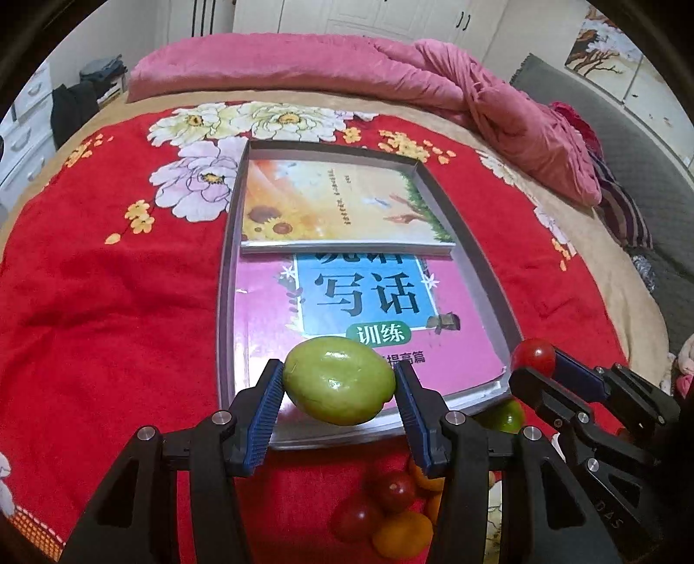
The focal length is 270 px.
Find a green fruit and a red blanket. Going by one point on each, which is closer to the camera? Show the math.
Green fruit: at (341, 382), depth ≈ 10.0 cm
Red blanket: at (145, 339), depth ≈ 15.6 cm
Comparison: 10.0 < 15.6
Closer to the camera: green fruit
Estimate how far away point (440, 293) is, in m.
0.234
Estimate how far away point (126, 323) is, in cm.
16.0
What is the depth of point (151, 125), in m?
0.273
